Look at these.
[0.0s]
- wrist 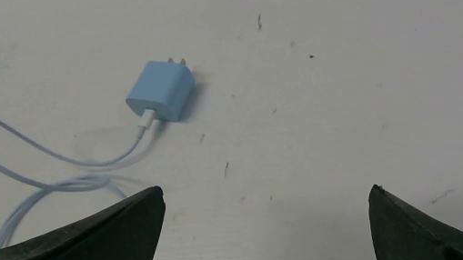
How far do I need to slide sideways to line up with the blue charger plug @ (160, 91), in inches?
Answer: left by 3.5 inches
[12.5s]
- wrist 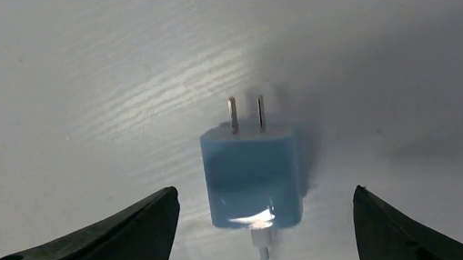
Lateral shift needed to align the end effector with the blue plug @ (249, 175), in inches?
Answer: left by 0.2 inches
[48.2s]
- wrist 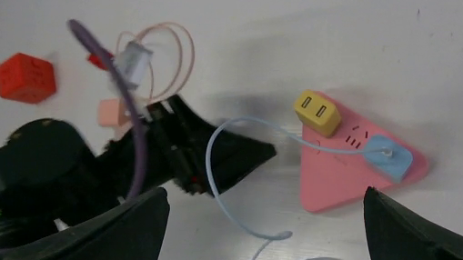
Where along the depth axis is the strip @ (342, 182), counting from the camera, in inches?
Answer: around 14.6 inches
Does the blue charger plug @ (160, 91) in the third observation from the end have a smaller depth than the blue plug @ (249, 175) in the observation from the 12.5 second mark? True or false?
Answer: false
